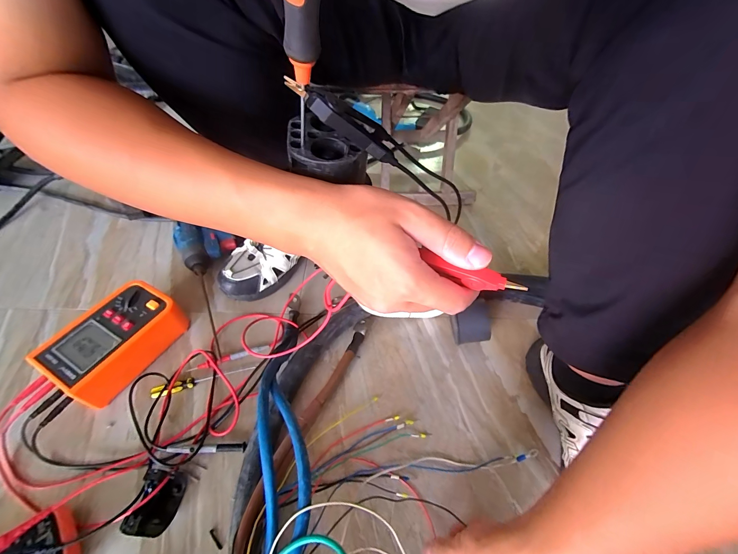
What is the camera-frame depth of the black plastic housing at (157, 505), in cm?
34.3
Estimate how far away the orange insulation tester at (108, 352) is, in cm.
44.9
